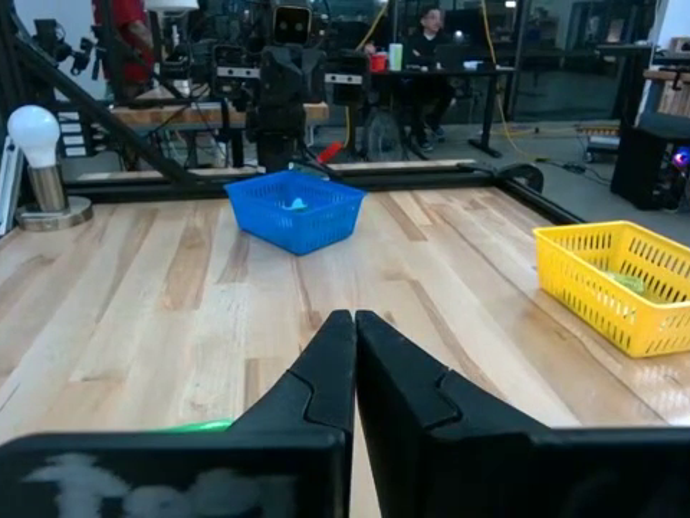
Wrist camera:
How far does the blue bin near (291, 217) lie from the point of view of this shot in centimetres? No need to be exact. about 52 centimetres
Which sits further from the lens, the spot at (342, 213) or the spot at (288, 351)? the spot at (342, 213)
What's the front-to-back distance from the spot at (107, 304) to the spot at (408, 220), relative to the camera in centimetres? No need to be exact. about 21 centimetres
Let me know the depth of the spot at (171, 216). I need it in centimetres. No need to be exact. about 64 centimetres
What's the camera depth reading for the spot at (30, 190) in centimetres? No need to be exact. about 64 centimetres
